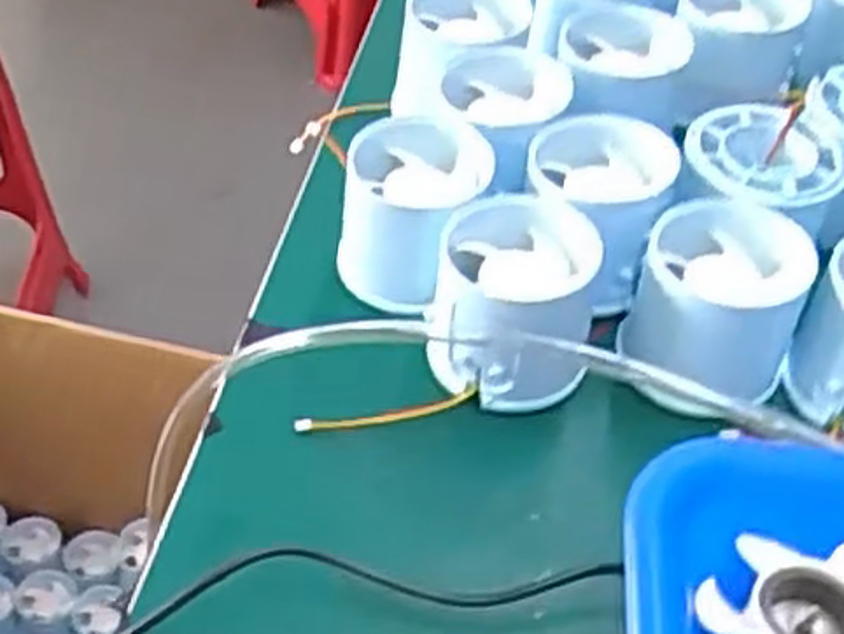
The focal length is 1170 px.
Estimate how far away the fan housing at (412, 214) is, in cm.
42.8
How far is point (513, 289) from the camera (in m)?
0.37
